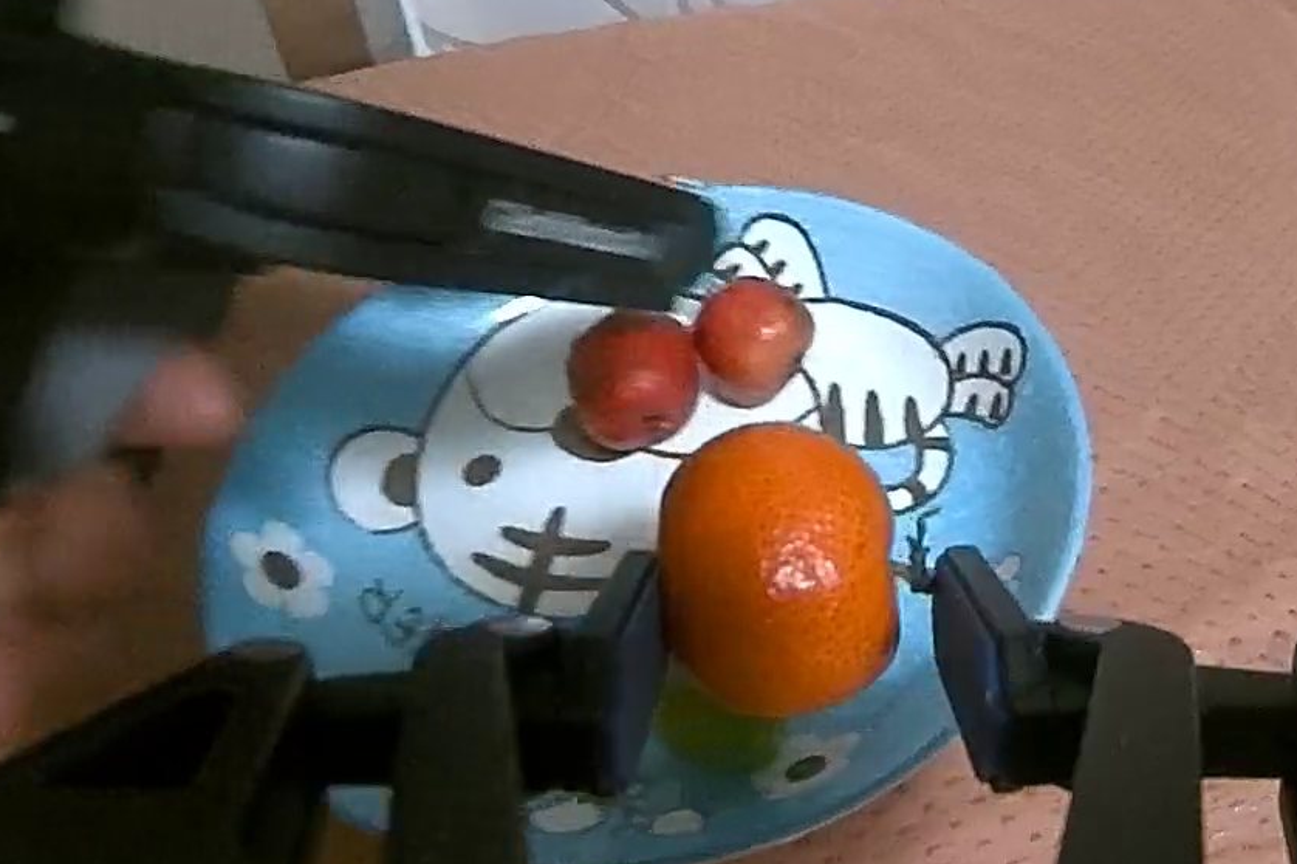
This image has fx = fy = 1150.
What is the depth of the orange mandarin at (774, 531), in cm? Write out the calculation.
Physical span ≈ 3.6 cm
Opposite edges: (767, 427), (788, 719)
Span in pixels = sqrt((788 - 767)^2 + (719 - 427)^2) = 293 px
Depth = focal length * physical span / span in pixels = 1150 * 3.6 / 293 = 14.1 cm
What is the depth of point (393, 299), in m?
0.306
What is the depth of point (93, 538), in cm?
13.9
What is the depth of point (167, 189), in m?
0.115
